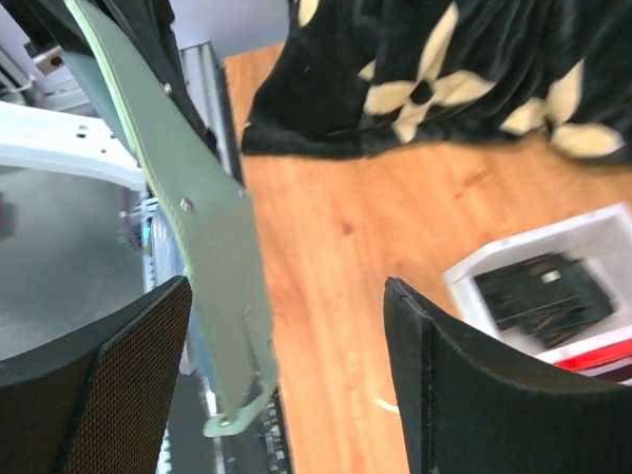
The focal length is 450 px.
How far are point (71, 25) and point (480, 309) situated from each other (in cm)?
41.0

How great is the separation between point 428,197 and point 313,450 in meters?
0.315

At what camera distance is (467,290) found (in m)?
0.464

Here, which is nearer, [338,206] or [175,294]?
[175,294]

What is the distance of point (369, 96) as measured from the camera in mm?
518

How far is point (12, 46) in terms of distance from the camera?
64.8 centimetres

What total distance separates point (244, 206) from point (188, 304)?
0.099m

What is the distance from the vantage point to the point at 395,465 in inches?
17.45

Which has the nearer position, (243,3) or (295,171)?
(295,171)

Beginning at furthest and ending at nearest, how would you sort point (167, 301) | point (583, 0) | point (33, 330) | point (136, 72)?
1. point (33, 330)
2. point (583, 0)
3. point (136, 72)
4. point (167, 301)

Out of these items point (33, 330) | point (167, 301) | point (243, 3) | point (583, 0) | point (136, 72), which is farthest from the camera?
point (243, 3)

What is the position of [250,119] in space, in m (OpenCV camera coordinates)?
(-0.092, -0.164, 0.630)

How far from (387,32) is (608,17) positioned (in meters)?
0.212

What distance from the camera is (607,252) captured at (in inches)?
18.69

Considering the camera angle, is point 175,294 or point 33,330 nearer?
point 175,294

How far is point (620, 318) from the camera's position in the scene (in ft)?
1.529

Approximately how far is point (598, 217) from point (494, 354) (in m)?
0.435

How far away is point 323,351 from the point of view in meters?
0.498

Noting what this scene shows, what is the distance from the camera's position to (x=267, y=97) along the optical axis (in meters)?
0.617

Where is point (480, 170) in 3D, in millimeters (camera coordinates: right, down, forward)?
(205, -83, 569)

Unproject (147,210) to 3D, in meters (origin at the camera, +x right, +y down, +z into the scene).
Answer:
(-0.222, -0.035, 0.589)

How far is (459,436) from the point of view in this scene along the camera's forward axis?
78mm

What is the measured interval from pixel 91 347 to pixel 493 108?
0.547m
